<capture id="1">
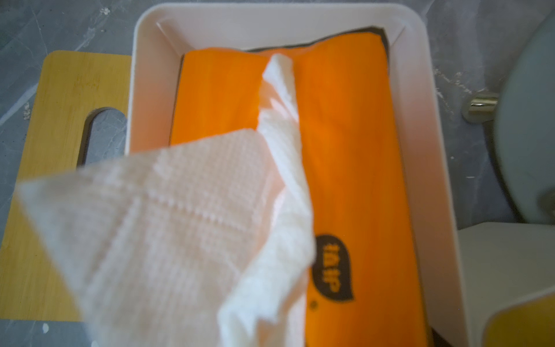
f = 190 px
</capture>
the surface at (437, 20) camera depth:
8 in
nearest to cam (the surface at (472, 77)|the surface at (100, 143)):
the surface at (100, 143)
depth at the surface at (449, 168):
7 in
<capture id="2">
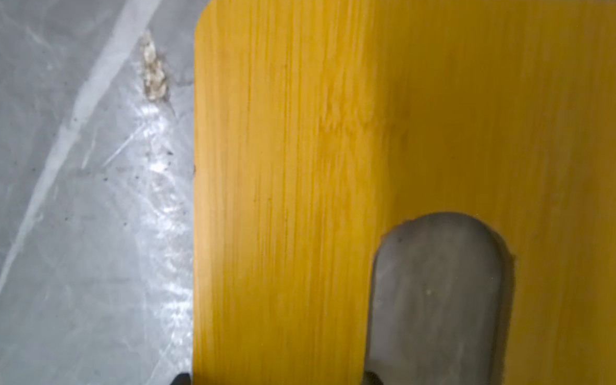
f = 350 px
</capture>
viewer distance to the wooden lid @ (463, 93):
3 in
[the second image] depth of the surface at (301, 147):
3 in
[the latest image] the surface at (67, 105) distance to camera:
3 in
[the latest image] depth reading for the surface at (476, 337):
4 in
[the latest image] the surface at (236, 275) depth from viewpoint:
3 in
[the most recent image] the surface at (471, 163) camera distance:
3 in
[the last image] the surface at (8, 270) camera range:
3 in
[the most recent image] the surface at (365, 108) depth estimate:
3 in
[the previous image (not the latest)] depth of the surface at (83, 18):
7 in
